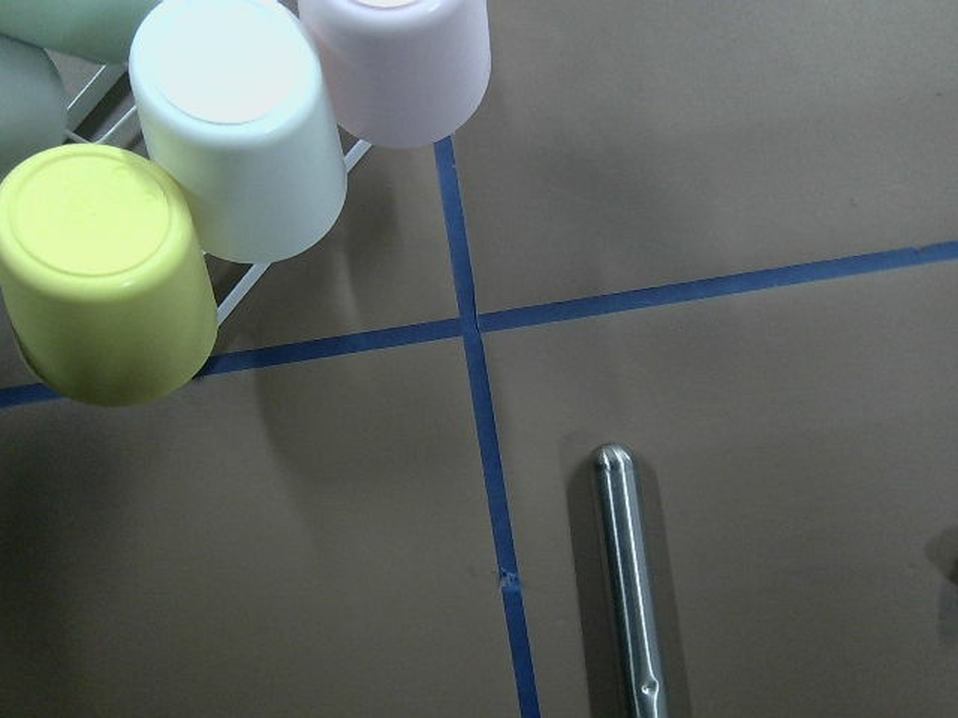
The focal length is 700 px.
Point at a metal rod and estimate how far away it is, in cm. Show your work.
Position in the image: (620, 497)
Edges: (613, 584), (648, 579)
Span in the image = √((648 - 613)² + (584 - 579)²) = 35 px
Actual span ≈ 1.8 cm
Depth = focal length · actual span / span in the image = 700 · 1.8 / 35 = 36.0 cm
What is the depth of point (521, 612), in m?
0.361
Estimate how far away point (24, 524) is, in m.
0.367
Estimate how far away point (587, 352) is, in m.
0.361
